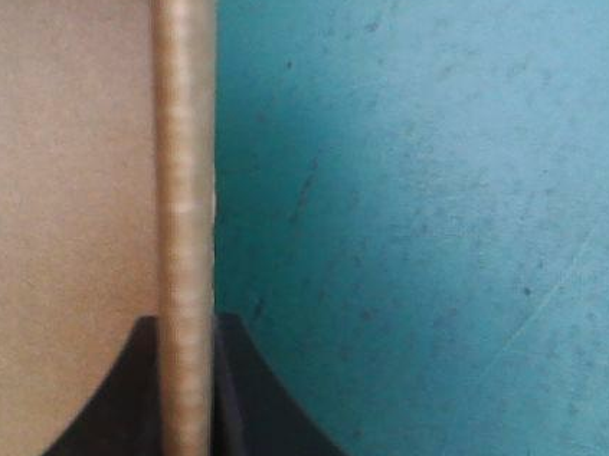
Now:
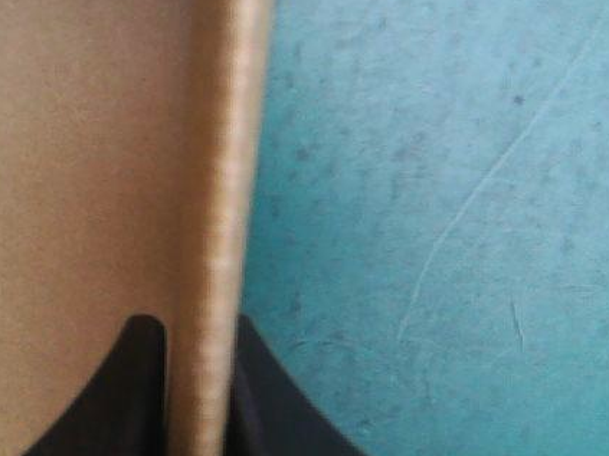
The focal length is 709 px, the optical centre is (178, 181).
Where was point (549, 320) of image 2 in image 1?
out of view
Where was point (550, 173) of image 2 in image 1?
[555, 350]
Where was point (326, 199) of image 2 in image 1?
[381, 352]
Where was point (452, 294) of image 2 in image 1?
[480, 439]
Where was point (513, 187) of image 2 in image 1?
[526, 358]
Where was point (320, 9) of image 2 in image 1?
[379, 216]
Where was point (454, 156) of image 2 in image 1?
[478, 329]
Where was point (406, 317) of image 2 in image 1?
[443, 453]
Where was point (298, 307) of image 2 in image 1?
[358, 434]
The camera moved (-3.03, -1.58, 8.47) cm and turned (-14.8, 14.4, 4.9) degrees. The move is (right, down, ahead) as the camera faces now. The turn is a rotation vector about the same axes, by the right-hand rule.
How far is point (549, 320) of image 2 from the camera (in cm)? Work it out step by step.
Match in image 1: out of view, so can't triangulate
Depth ≈ 18.1 cm
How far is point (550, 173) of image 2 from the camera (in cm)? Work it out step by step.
Match in image 1: (555, 350)
Lens distortion: small
Corrected for the turn = (555, 350) rotated by (14.8, -14.4, -4.9) degrees = (348, 134)
Disparity in x = 348 - 550 = -202 px
Pixels from centre = 348 - 178 = 170 px
Depth = (focal length · move right - pixels from centre · move ahead) / disparity = (709 · (-3.03) - 170 · 8.47) / (-202) = (-2148.27 - 1439.9) / (-202) = -3588.17 / (-202) = 17.8 cm
